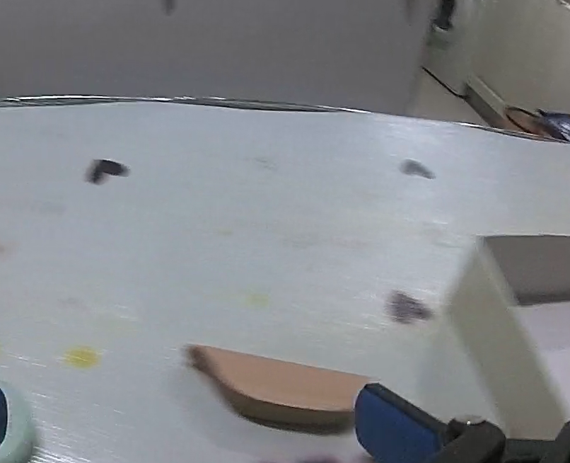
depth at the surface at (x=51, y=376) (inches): 8.9
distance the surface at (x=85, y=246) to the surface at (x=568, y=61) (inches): 87.8
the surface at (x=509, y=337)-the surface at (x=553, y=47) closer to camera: surface at (x=509, y=337)
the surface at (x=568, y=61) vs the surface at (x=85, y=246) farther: surface at (x=568, y=61)
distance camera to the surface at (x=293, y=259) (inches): 12.8
